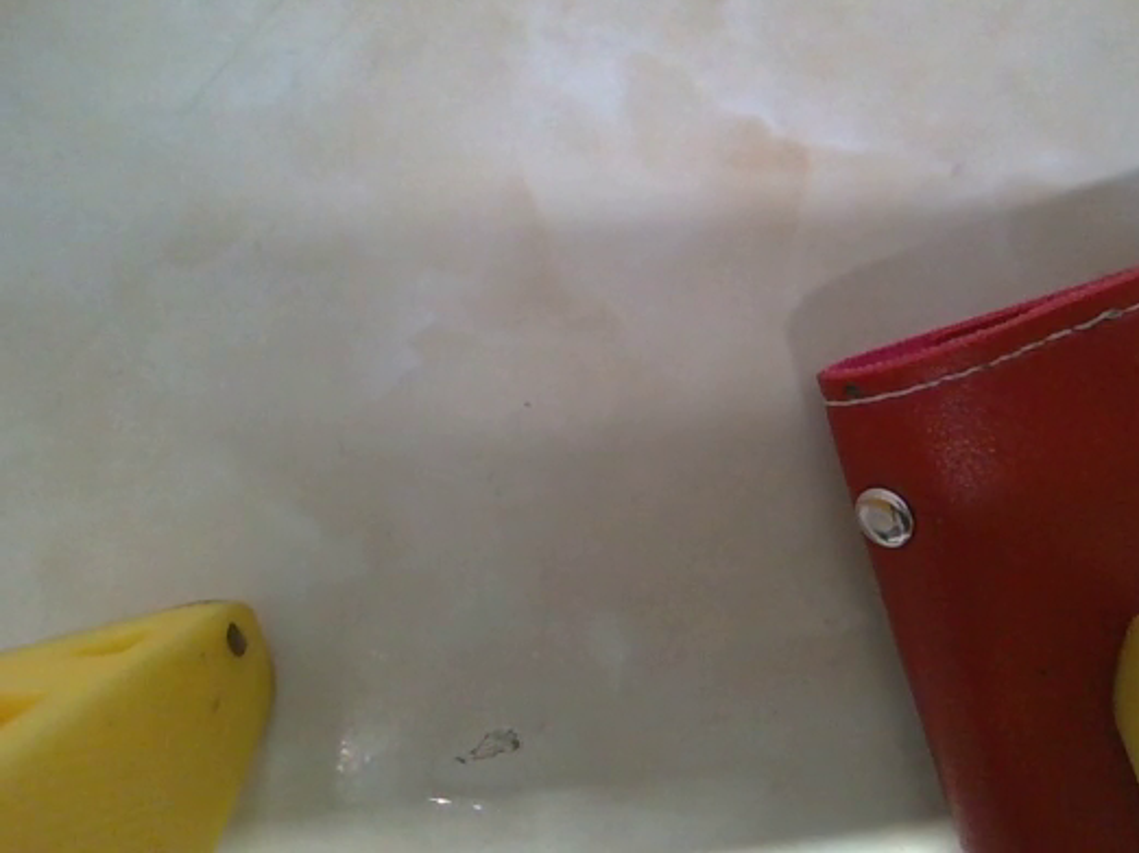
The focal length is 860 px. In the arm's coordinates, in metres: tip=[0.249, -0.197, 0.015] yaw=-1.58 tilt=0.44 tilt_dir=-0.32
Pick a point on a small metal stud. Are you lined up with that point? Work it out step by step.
Small metal stud: pixel (884, 515)
Going straight down, the gripper lands at: (683, 630)
Offset right in the picture ≈ 0.019 m
Offset up in the picture ≈ 0.015 m
Picture right, in the arm's axes = (cos(yaw), sin(yaw)) = (cos(-1.58), sin(-1.58)) = (-0.009, -1.000)
Picture up, in the arm's axes = (-sin(yaw), cos(yaw)) = (1.000, -0.009)
Move = offset right × picture right + offset up × picture up = 0.019 × (-0.009, -1.000) + 0.015 × (1.000, -0.009) = (0.015, -0.019) m
Target = tip + move = (0.249, -0.197) + (0.015, -0.019) = (0.264, -0.216) m
Length of the move = √(0.015² + (-0.019)²) = 0.024 m
Lined up (within 0.02 m)? 0.024 ≥ 0.02, so no
